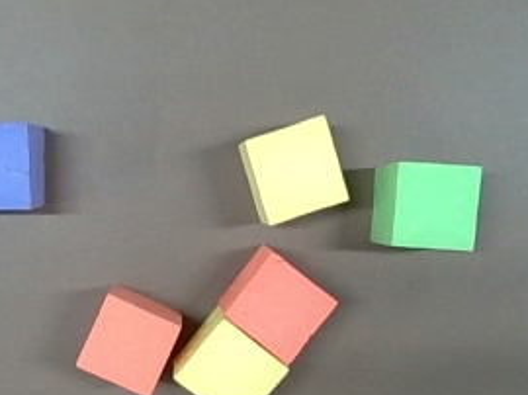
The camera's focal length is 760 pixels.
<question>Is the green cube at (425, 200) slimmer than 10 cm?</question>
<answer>yes</answer>
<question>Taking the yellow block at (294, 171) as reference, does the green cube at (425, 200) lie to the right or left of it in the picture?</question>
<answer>right</answer>
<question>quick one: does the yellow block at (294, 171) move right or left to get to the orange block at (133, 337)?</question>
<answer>left</answer>
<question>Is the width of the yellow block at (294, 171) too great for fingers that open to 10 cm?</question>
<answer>no</answer>
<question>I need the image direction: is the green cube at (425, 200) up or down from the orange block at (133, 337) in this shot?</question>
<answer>up</answer>
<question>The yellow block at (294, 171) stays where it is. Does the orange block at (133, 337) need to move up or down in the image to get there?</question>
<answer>up</answer>
